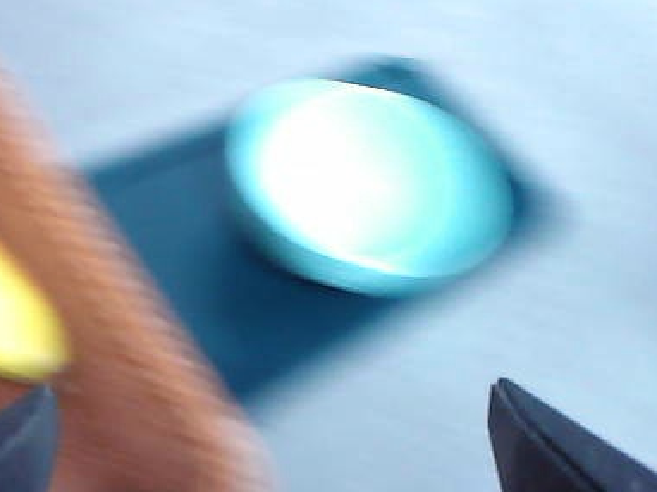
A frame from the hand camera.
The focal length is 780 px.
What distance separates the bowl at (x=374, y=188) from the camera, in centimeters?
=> 43.2 cm
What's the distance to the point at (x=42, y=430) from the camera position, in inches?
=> 4.5 in
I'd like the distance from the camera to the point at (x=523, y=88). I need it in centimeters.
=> 57.9 cm
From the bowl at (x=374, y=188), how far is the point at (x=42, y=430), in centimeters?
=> 33.0 cm
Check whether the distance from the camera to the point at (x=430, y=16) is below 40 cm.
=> No
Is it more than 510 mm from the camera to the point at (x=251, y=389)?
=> No
